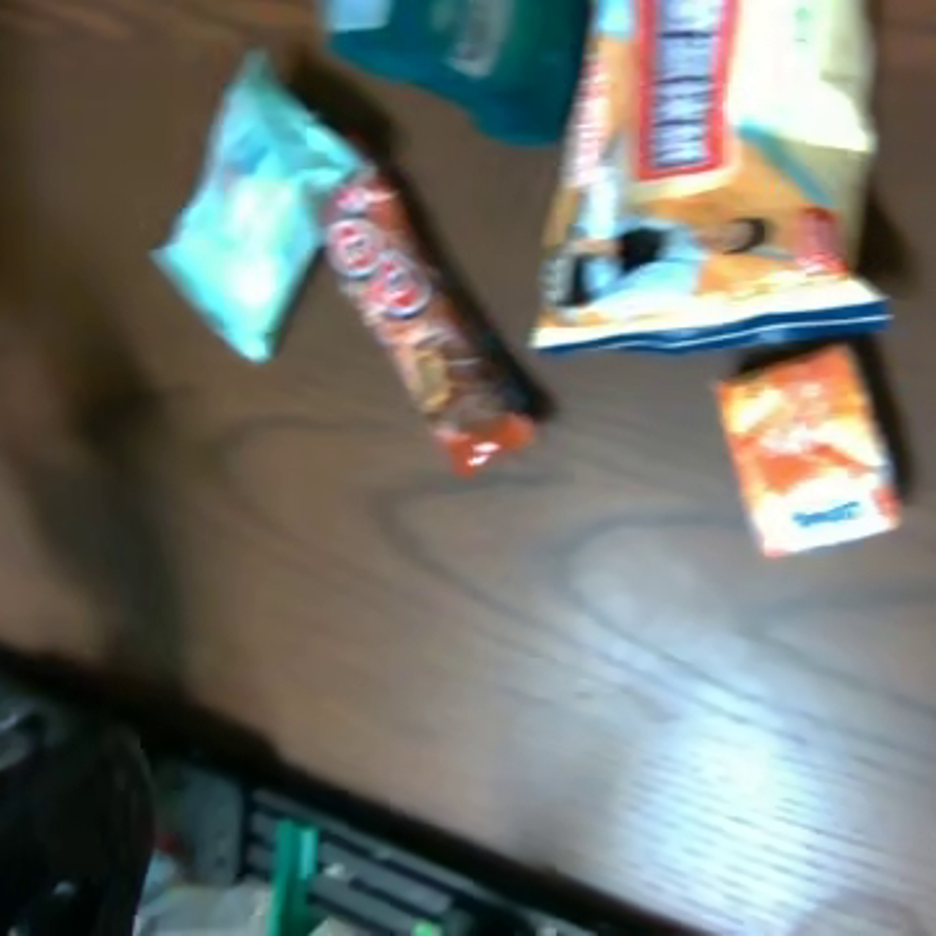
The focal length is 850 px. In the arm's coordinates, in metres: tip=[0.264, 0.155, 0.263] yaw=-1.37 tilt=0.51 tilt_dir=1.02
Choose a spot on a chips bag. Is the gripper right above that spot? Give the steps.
Chips bag: pixel (713, 157)
Spot straight below the gripper: (799, 504)
Gap right in the image ≈ -0.034 m
Gap up in the image ≈ 0.132 m
Image right, in the arm's axes = (cos(yaw), sin(yaw)) = (cos(-1.37), sin(-1.37)) = (0.199, -0.980)
Image up, in the arm's axes = (-sin(yaw), cos(yaw)) = (0.980, 0.199)
Move = gap right × image right + gap up × image up = -0.034 × (0.199, -0.980) + 0.132 × (0.980, 0.199) = (0.123, 0.060) m
New position = tip + move = (0.264, 0.155) + (0.123, 0.060) = (0.387, 0.215) m
Length of the move = √(0.123² + 0.060²) = 0.137 m
Lined up (within 0.02 m)? 0.137 ≥ 0.02, so no
